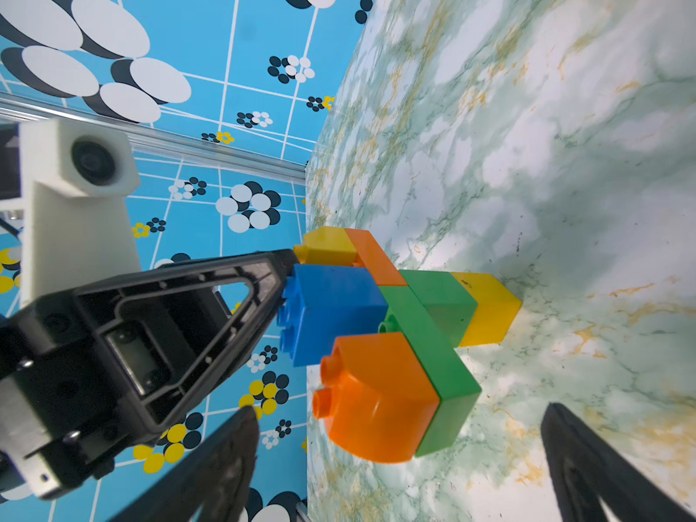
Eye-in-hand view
Prompt: The blue brick @ (334, 305), left of the hand or right of it?
Response: left

Prompt: Left/right offset of the green brick @ (409, 319) with respect to the end effector? Answer in millimetres.
Response: right 7

Prompt: Teleop check — nudging the hand 20 mm forward, would it still be short of the green brick @ (409, 319)?
Response: Yep.

Prompt: How far is the blue brick @ (334, 305) in front of your fingers, counting only the gripper's forward direction? Answer in millimetres. Number only.
Response: 36

